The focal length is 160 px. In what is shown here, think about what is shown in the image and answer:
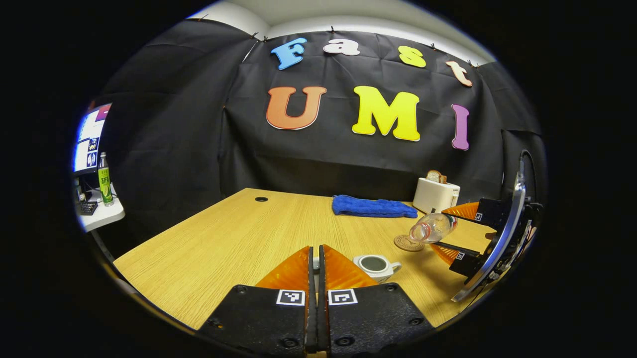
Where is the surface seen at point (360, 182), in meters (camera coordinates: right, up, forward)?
(0.201, 0.000, 0.720)

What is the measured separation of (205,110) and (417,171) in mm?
1139

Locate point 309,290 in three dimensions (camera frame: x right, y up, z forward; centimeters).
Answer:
(-0.5, -7.5, 7.6)

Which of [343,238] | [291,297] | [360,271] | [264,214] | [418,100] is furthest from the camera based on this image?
[418,100]

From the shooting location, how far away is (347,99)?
69.0 cm

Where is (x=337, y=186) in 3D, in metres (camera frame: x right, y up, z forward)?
(0.096, -0.021, 0.740)

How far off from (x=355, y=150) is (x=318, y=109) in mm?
297

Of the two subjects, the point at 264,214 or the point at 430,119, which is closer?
the point at 264,214

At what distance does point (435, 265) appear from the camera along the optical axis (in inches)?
8.80

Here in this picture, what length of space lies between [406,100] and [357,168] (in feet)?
1.642

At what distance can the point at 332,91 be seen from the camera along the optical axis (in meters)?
0.703

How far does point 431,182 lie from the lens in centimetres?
54.5

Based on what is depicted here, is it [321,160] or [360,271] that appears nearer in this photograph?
[360,271]

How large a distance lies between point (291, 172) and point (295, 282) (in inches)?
27.13

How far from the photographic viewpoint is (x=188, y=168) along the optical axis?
58.7 centimetres

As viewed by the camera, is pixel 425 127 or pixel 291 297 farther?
pixel 425 127

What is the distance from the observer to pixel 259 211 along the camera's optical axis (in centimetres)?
48.4

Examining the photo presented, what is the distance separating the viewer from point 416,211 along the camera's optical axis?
0.524 metres

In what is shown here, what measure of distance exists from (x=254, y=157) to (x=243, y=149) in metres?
0.091

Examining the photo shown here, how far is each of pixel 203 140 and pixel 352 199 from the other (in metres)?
0.800

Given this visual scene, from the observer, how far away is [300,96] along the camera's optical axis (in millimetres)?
727

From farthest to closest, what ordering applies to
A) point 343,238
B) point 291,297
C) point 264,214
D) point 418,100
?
point 418,100 → point 264,214 → point 343,238 → point 291,297

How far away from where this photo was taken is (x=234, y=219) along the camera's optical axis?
1.315 ft
